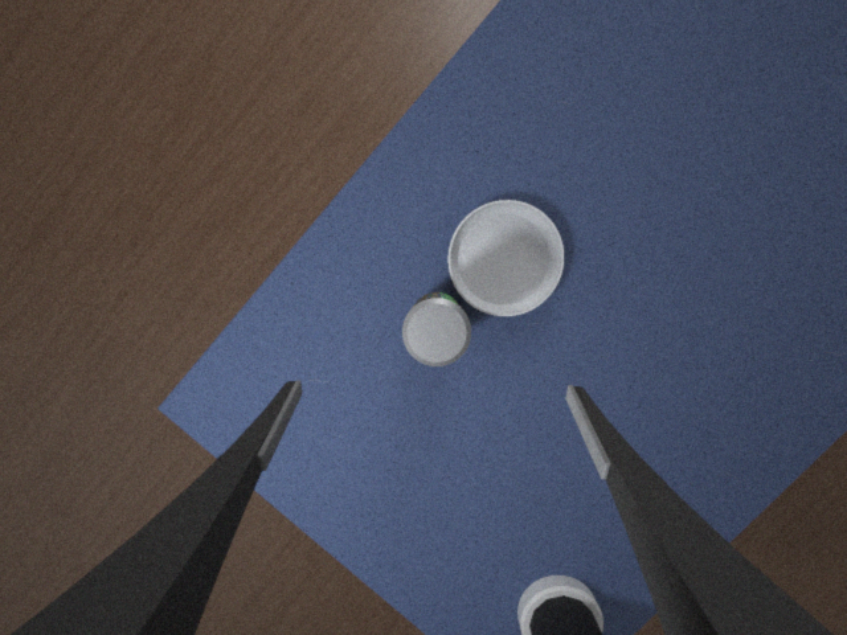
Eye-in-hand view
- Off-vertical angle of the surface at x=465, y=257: 89 degrees
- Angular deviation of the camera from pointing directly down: 6 degrees
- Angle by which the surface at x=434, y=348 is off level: 0 degrees
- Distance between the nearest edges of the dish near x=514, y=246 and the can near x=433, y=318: 0.8 cm
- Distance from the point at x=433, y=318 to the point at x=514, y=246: 16.6 cm
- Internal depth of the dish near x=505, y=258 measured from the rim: 1.5 cm
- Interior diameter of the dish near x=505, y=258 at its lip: 11.2 cm
